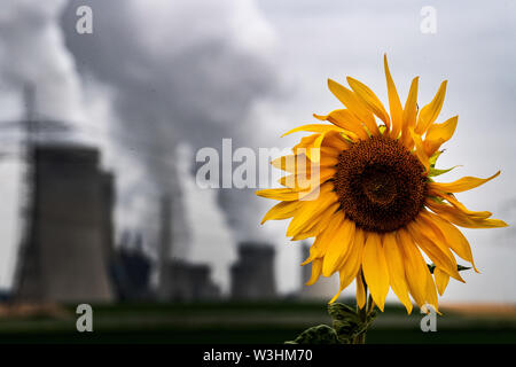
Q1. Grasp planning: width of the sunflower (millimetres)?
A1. 213

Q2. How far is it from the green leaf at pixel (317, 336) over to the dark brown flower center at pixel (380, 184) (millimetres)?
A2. 148

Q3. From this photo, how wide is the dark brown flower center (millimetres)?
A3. 80

